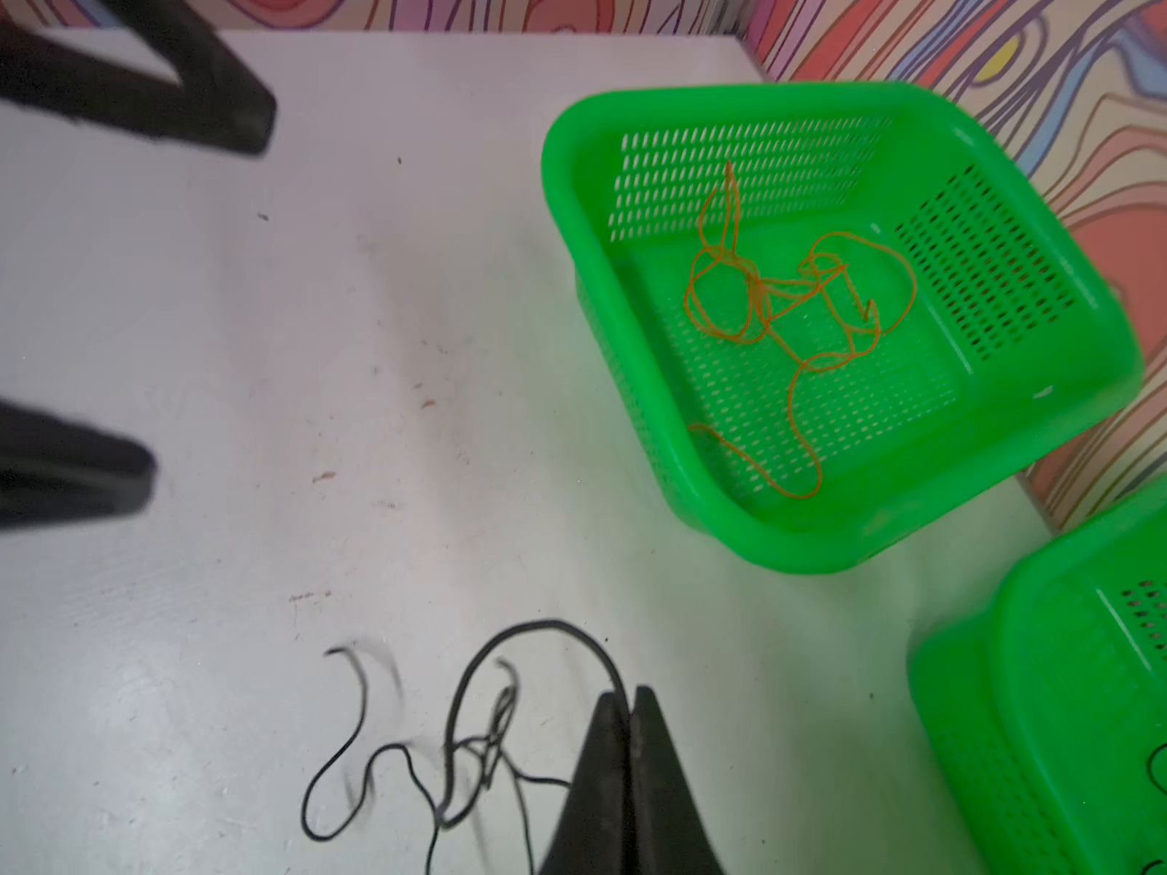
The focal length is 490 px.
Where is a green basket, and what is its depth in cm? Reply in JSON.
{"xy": [1009, 362], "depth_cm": 38.6}
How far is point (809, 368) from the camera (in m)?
0.362
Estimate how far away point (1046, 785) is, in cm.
19.6
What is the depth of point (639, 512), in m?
0.295
